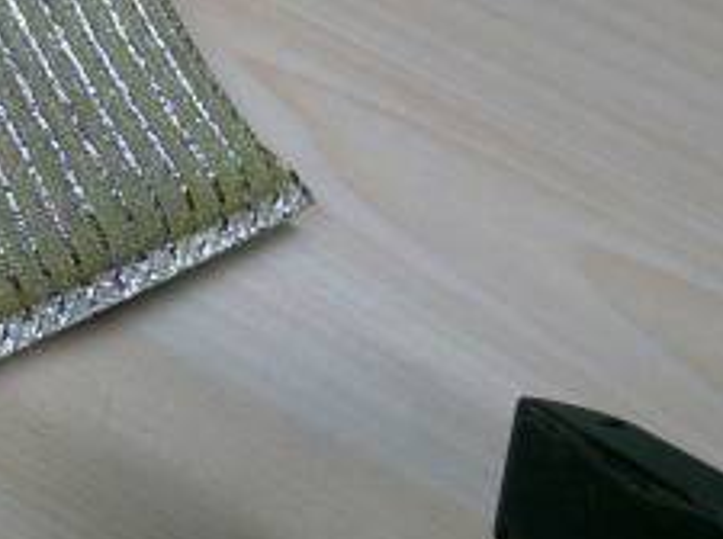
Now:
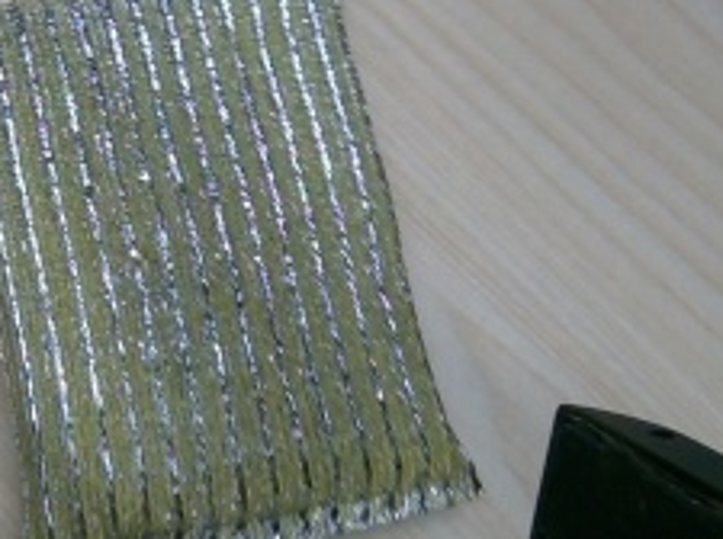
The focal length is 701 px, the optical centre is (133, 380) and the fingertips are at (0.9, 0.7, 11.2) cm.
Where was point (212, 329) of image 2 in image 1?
out of view
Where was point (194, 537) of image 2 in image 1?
[42, 308]
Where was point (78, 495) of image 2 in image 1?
out of view
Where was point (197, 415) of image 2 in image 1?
[4, 184]
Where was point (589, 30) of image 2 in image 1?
out of view
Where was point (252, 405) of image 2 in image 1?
[53, 161]
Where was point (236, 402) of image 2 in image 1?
[37, 162]
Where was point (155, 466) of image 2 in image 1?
out of view
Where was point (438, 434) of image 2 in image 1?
[248, 150]
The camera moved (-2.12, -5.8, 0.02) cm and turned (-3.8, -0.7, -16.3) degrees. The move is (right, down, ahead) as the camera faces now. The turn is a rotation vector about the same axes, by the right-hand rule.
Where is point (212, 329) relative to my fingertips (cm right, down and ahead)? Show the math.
In image 1: out of view, so can't triangulate
Depth by eye ~ 14.9 cm
Right of the camera = (x - centre x) * depth / focal length = (212 - 133) * 14.9 / 701 = 1.7 cm
Down from the camera = (y - centre y) * depth / focal length = (329 - 380) * 14.9 / 701 = -1.1 cm
Offset = (right, down, depth) - fingertips = (1.7, -1.1, 14.9) - (0.9, 0.7, 11.2) = (0.8, -1.8, 3.7) cm
Between the fingers? no
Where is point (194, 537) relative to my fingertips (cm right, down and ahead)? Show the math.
In image 1: (42, 308)
Lens distortion: small
With the camera's turn undone = (42, 308) rotated by (3.8, 0.7, 16.3) degrees = (80, 240)
Shift in y = 240 - 537 = -297 px
Pixels from centre = 240 - 380 = -140 px
Depth = (focal length * move down - pixels from centre * move ahead) / shift = (701 * (-5.8) - (-140) * 0.02) / (-297) = (-4065.8 - (-2.8)) / (-297) = -4063 / (-297) = 13.7 cm
Right of the camera = (x - centre x) * depth / focal length = (194 - 133) * 13.7 / 701 = 1.2 cm
Down from the camera = (y - centre y) * depth / focal length = (537 - 380) * 13.7 / 701 = 3.1 cm
Offset = (right, down, depth) - fingertips = (1.2, 3.1, 13.7) - (0.9, 0.7, 11.2) = (0.3, 2.4, 2.5) cm
Between the fingers? no
